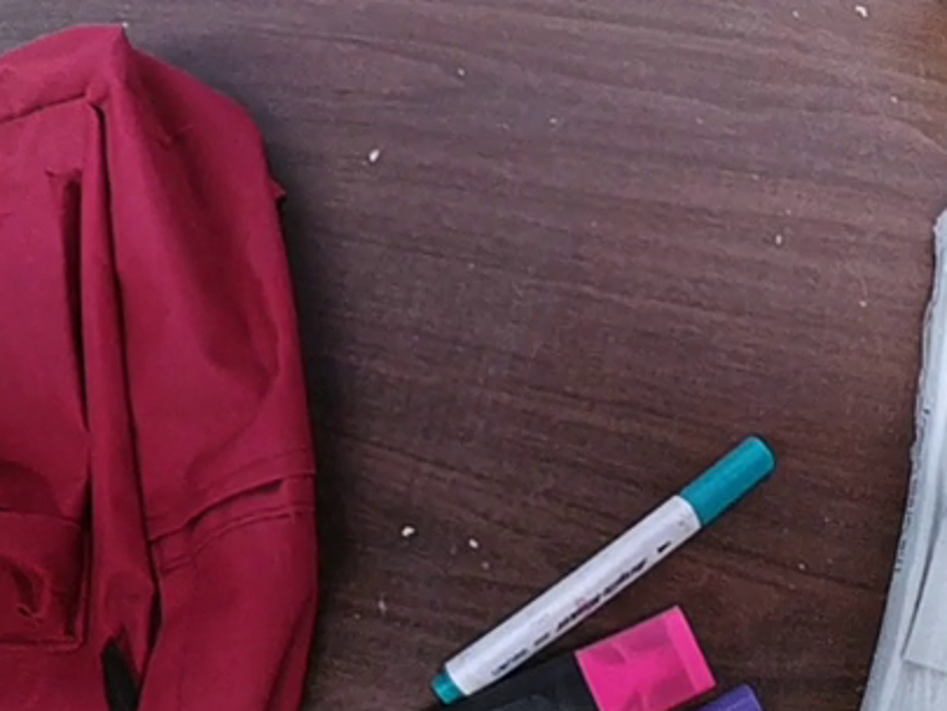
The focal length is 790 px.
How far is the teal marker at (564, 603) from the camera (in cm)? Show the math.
Actual size ≈ 12.2 cm
Edges: (438, 697), (769, 452)
Size in pixels = sqrt((769 - 438)^2 + (697 - 452)^2) = 412 px
Depth = focal length * actual size / size in pixels = 790 * 12.2 / 412 = 23.4 cm
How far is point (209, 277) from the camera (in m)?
0.255
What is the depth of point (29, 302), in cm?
25.8
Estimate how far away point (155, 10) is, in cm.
37.3
